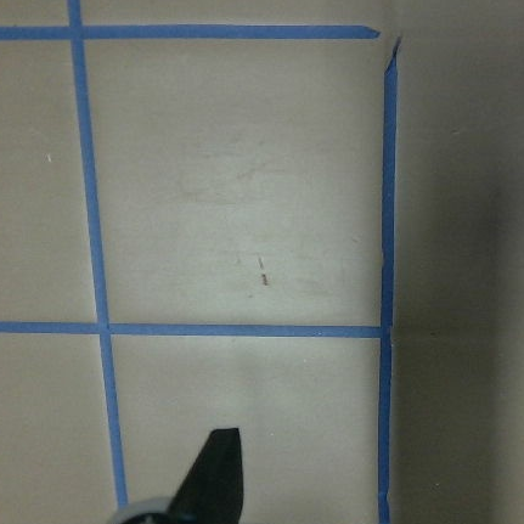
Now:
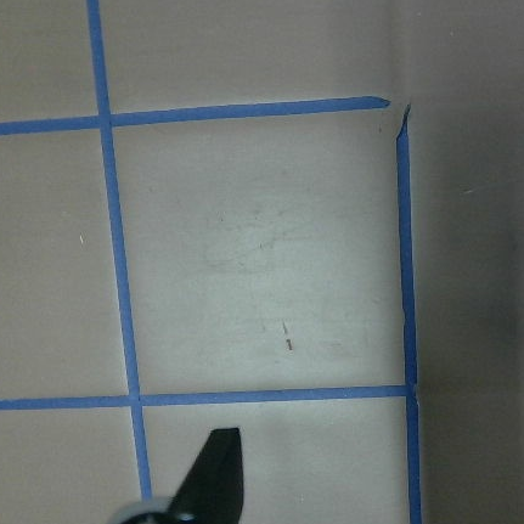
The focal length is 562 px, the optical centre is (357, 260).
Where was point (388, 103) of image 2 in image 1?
[378, 34]
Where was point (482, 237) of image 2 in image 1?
[466, 181]
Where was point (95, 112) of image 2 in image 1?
[65, 22]
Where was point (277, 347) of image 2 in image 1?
[252, 281]
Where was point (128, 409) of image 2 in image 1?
[96, 336]
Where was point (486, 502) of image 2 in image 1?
[452, 444]
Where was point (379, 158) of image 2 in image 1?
[367, 91]
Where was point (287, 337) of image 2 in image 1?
[263, 272]
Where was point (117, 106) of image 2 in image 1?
[89, 17]
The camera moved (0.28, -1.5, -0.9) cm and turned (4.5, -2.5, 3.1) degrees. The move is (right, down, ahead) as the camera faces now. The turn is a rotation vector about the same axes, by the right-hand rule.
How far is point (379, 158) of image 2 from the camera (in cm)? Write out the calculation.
Match in image 1: (367, 91)
Lens distortion: small
With the camera's turn undone = (367, 91) rotated by (-4.5, 2.5, -3.1) degrees = (383, 137)
Shift in y = 137 - 158 = -21 px
Pixels from centre = 137 - 260 = -123 px
Depth = (focal length * move down - pixels from centre * move ahead) / shift = (562 * (-1.5) - (-123) * (-0.9)) / (-21) = (-843 - 110.7) / (-21) = -953.7 / (-21) = 45.4 cm
